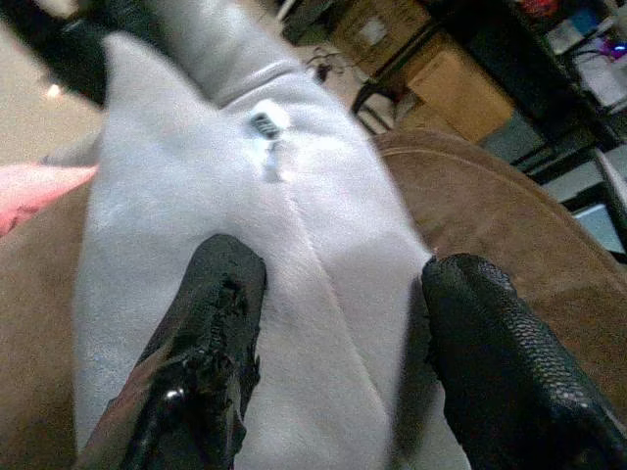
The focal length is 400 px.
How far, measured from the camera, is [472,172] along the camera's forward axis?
563 mm

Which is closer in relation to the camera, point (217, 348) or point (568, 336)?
point (217, 348)

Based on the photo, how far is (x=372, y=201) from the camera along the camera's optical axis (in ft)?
0.376

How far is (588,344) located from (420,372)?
0.499 metres

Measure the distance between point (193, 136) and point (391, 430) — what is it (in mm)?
92

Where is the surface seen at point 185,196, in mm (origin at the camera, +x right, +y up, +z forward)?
(-35, 10, 109)

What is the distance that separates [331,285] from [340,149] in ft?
0.177

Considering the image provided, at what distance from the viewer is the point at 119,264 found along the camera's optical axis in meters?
0.104

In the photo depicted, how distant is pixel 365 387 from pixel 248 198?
5.6 centimetres

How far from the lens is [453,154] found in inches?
22.70

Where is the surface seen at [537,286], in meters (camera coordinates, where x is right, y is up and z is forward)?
(0.296, -0.072, 0.518)

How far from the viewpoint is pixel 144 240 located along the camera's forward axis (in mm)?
105

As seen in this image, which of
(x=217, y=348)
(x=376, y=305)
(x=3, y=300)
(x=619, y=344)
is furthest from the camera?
(x=619, y=344)

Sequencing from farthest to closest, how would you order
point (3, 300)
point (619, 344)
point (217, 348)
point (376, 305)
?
point (619, 344) > point (3, 300) > point (376, 305) > point (217, 348)

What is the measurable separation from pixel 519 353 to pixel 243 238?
0.066m

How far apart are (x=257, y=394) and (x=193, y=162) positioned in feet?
0.213

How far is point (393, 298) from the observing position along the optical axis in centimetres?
9.3

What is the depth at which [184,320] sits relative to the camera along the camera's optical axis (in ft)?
0.212

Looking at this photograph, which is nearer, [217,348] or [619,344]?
[217,348]

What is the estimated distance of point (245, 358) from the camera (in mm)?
70

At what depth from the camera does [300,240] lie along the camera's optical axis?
0.328 feet

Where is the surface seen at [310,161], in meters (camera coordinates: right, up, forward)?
(-0.001, 0.021, 0.117)

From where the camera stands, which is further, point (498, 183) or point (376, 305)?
point (498, 183)
